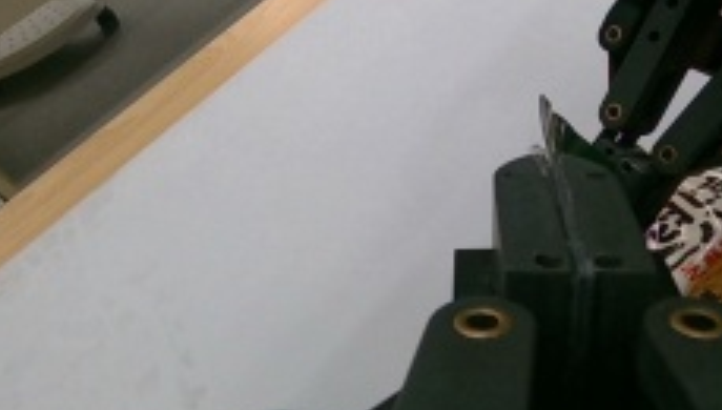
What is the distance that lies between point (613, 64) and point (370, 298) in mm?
178

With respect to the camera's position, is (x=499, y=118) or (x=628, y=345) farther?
(x=499, y=118)

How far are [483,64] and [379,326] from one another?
0.175 meters

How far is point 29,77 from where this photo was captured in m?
1.895

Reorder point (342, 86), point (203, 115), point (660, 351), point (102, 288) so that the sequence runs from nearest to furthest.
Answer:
point (660, 351) → point (102, 288) → point (342, 86) → point (203, 115)

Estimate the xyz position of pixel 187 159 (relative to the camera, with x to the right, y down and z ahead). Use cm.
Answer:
(-10.5, -2.9, 45.1)

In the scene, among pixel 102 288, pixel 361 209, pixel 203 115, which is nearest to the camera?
pixel 361 209

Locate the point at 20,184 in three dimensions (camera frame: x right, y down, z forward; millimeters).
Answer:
(-713, -47, 1601)

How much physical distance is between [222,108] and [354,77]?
3.66 inches

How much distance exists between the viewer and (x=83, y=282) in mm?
416

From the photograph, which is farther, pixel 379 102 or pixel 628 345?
pixel 379 102

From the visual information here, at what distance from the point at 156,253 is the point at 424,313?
0.170 metres

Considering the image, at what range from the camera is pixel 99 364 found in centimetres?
37.3

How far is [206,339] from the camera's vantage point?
358 mm

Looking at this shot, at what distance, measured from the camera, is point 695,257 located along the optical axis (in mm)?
266

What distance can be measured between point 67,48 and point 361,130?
1731 millimetres

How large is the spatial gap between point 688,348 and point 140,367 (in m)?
0.335

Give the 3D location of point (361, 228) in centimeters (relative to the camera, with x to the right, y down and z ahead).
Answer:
(0.2, 1.2, 36.4)

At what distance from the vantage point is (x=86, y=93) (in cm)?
175.4

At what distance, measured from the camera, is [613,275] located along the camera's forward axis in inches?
3.05

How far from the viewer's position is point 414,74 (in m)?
0.423

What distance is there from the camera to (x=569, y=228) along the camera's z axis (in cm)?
9.1

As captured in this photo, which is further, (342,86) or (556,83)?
(342,86)
